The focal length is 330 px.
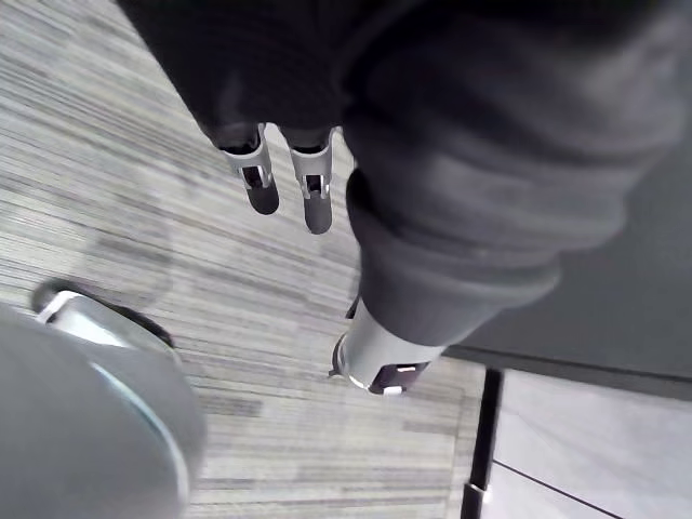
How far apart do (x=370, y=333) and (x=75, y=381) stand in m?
0.192

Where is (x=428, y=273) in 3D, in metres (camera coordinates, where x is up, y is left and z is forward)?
(0.000, -0.015, 0.065)

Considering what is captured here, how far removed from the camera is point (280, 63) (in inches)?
2.46

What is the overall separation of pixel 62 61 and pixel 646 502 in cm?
118.7

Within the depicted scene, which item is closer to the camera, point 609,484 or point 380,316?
point 380,316

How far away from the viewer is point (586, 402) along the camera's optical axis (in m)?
0.683

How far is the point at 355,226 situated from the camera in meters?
0.071

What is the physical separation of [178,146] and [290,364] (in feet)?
1.401

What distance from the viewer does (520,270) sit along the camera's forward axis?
65 millimetres

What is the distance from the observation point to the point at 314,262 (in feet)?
2.119

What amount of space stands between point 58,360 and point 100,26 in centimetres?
58.3

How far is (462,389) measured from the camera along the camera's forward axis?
0.847 meters

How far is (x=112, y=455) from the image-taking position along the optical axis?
18.3cm

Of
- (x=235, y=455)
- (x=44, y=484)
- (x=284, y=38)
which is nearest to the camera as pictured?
(x=284, y=38)

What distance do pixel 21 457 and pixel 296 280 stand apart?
499 millimetres

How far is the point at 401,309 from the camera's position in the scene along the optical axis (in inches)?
2.96

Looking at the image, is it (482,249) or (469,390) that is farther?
(469,390)

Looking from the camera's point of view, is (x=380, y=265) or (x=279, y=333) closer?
(x=380, y=265)

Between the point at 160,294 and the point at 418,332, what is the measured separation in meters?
0.540

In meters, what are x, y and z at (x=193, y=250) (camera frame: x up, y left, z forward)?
(0.038, 0.269, 0.541)

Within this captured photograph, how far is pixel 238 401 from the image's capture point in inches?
22.28

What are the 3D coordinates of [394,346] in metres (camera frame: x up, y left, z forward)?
(-0.020, -0.011, 0.088)

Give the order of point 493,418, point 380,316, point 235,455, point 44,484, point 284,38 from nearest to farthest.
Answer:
point 284,38 → point 380,316 → point 44,484 → point 235,455 → point 493,418
